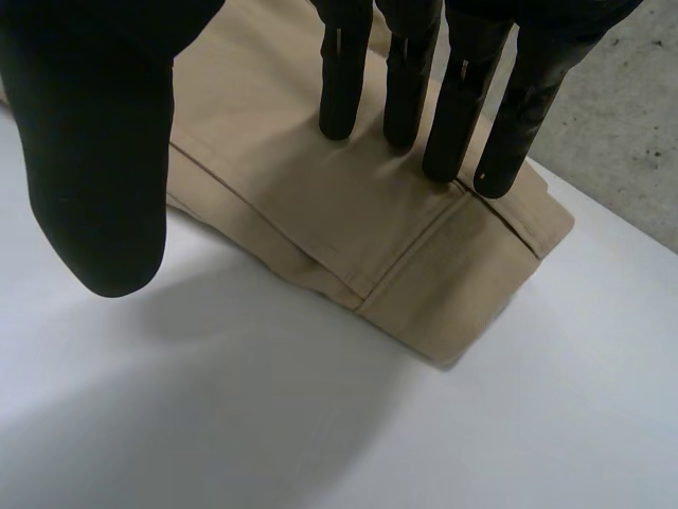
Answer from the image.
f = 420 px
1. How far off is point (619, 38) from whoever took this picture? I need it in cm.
46.8 centimeters.
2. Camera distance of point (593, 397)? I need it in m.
0.188 meters.
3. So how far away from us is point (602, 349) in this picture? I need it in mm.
224 millimeters.
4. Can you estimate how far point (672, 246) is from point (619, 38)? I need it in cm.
24.7 centimeters.
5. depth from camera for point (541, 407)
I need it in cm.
16.9 centimeters.
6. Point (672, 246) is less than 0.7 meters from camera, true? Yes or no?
Yes.
